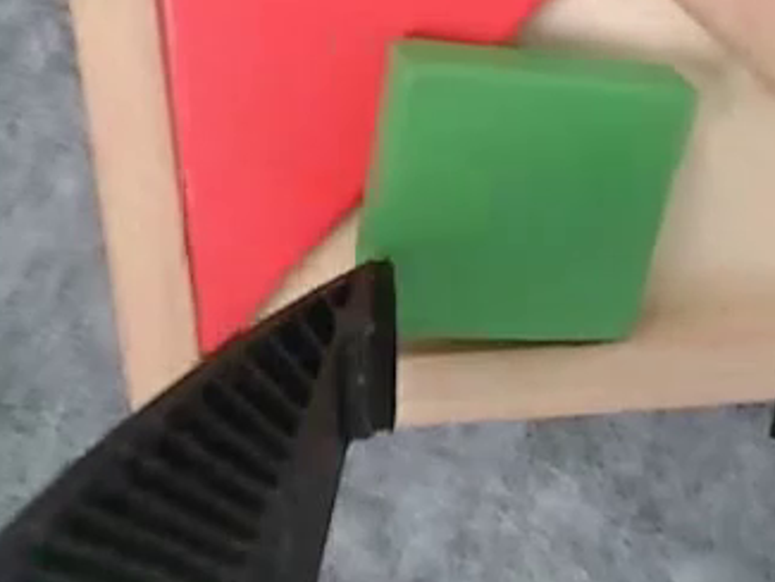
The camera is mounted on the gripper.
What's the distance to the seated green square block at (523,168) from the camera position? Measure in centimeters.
about 12.9 cm
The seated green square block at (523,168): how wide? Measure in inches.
about 1.4 in
